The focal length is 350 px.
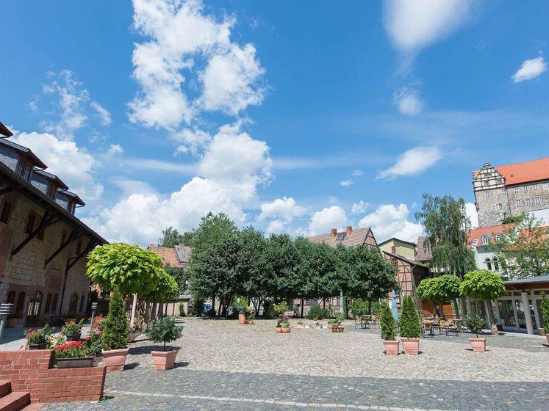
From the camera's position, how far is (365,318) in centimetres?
2928

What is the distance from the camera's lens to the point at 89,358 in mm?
7242

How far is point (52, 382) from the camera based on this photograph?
275 inches

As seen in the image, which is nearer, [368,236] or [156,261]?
[156,261]

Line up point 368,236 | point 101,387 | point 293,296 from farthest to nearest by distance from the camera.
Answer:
1. point 368,236
2. point 293,296
3. point 101,387

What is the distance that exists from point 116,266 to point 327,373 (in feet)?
25.5

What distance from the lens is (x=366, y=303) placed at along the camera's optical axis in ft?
137

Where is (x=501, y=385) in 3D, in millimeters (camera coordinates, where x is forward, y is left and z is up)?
(8163, -5453, -4312)

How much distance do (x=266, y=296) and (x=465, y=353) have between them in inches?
1002

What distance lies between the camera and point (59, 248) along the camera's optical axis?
2530cm

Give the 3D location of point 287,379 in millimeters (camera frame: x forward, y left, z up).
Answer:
(9127, -376, -4498)

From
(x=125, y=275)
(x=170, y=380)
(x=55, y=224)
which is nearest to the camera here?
(x=170, y=380)

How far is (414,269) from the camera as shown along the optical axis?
46.5m

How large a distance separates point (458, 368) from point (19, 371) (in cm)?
1119

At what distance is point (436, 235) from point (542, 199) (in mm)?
45320

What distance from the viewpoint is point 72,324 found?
39.3 ft

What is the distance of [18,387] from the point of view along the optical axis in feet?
22.4

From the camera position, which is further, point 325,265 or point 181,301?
point 181,301

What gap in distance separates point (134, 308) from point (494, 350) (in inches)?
680

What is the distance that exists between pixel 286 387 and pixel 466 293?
1708cm

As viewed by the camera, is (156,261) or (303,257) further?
(303,257)

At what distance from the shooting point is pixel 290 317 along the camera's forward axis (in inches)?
1593

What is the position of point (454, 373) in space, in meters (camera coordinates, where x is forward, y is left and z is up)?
(9.69, -5.10, -4.75)
